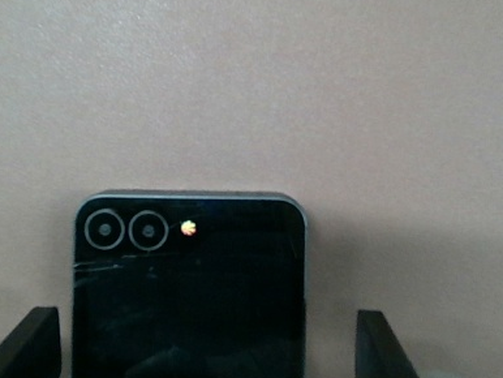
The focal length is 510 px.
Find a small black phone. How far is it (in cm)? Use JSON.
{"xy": [188, 313], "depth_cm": 15.4}
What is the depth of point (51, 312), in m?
0.144
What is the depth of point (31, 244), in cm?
17.0
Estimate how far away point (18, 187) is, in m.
0.171
